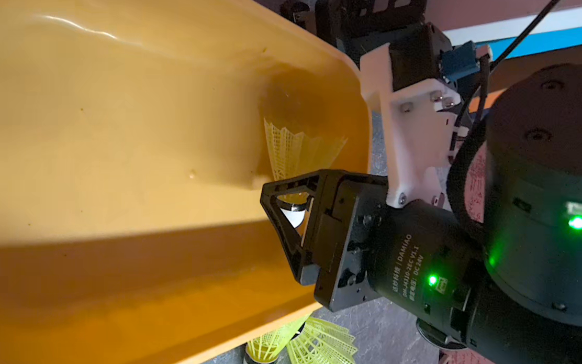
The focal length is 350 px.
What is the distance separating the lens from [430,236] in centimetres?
16.9

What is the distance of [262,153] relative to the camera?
0.28 meters

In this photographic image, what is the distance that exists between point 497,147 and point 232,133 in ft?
0.60

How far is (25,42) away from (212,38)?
86 mm

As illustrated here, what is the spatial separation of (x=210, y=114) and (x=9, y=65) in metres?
0.10

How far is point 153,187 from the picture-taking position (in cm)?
21.1

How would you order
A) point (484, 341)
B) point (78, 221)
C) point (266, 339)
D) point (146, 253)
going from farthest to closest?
point (266, 339), point (146, 253), point (78, 221), point (484, 341)

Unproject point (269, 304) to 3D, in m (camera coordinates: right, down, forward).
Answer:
(-0.014, 0.075, 0.225)

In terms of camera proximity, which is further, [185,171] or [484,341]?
[185,171]

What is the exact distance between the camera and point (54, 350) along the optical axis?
0.15 m

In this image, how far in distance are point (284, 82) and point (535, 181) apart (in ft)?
0.68

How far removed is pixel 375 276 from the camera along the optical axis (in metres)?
0.19

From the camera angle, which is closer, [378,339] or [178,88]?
[178,88]

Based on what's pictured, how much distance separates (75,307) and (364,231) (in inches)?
5.96

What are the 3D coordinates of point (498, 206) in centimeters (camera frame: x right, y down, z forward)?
(6.6, 0.7, 10.9)

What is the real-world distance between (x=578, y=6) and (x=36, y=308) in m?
0.37

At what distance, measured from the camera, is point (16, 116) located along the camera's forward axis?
0.529 ft

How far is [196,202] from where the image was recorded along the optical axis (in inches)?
9.22

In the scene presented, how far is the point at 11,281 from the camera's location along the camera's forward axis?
0.16 metres

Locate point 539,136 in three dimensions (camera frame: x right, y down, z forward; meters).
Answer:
(0.070, -0.012, 0.098)

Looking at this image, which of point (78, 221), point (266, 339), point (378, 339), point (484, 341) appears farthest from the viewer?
point (378, 339)

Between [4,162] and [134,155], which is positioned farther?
[134,155]

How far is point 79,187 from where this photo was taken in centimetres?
18.1
